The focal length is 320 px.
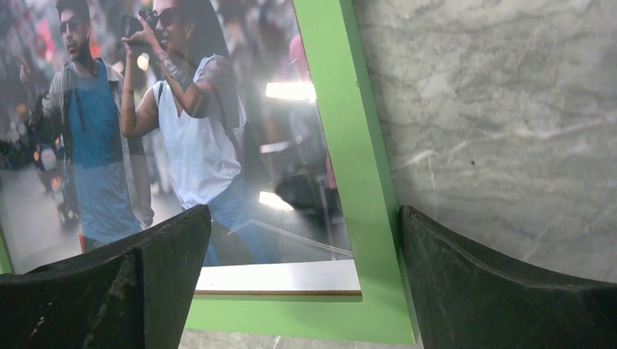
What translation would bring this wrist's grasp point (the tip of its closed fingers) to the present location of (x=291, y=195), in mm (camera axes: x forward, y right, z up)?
(25, -7, 6)

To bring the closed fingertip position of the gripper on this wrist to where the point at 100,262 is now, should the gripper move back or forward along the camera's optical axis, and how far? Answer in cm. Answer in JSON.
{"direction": "back", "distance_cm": 7.0}

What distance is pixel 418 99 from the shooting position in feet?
0.464

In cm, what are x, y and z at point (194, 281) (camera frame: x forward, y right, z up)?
(13.0, -4.9, -4.5)

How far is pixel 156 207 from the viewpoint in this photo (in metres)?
0.227

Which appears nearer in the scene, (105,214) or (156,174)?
(156,174)

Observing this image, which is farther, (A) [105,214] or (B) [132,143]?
(A) [105,214]

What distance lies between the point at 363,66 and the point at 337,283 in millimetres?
112

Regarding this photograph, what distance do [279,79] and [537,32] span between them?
11.5cm

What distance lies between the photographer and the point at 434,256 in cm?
10.1

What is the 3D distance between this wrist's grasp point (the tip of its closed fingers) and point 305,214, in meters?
0.023

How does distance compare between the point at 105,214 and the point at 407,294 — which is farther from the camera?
the point at 105,214

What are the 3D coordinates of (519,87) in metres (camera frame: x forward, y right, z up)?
(0.124, 0.082, 0.034)

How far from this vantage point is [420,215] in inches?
4.98

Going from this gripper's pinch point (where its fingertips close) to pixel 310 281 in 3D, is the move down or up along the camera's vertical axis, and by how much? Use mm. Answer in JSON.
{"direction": "down", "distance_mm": 42}

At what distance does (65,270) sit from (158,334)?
4.2 centimetres

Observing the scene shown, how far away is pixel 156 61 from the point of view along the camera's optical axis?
0.667 ft

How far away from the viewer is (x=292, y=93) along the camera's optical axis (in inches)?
6.50

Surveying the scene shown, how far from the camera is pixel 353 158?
145 mm

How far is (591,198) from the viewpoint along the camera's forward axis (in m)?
0.120

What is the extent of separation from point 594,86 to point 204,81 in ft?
0.608

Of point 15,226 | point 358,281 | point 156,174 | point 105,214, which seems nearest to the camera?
point 358,281

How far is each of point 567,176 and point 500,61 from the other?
52mm

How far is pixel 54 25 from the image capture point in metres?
0.244

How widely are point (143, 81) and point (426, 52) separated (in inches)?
7.07

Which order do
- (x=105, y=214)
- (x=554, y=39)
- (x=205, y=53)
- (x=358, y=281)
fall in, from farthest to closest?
(x=105, y=214) → (x=205, y=53) → (x=358, y=281) → (x=554, y=39)

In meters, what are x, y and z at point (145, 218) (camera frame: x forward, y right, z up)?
(0.234, -0.126, -0.034)
